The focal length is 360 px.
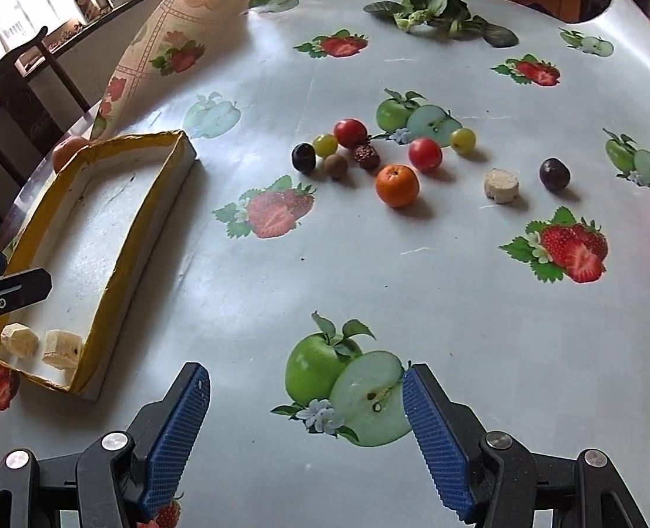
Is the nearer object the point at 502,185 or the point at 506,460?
the point at 506,460

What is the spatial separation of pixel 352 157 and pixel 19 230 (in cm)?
58.3

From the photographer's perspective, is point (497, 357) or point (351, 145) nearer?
point (497, 357)

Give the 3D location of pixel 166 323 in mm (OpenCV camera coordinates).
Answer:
(-127, 48, 268)

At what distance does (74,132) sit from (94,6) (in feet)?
2.687

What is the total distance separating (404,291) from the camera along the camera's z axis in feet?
0.802

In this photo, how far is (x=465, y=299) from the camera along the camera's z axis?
0.230 metres

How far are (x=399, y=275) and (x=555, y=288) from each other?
0.380 feet

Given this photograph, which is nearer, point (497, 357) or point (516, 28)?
point (497, 357)

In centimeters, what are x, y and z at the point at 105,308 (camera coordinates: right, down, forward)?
(-17.4, 3.5, 24.8)

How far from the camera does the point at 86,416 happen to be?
0.755 feet

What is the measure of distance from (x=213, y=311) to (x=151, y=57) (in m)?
0.462

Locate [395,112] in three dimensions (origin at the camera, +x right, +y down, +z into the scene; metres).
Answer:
(0.075, -0.157, 0.349)

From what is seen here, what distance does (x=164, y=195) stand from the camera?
1.060 feet

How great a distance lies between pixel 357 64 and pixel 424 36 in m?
0.115

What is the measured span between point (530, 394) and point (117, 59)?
1576mm

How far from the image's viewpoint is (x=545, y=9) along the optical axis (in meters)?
0.405

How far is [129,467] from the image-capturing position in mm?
65

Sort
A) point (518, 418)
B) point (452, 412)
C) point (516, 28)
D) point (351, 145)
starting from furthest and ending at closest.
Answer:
point (516, 28) > point (351, 145) > point (518, 418) > point (452, 412)

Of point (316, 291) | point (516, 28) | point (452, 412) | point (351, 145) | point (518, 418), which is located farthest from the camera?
point (516, 28)

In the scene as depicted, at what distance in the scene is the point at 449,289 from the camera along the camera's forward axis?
0.781ft

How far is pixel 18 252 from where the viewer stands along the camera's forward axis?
0.307 meters

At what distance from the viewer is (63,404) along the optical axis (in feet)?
0.791
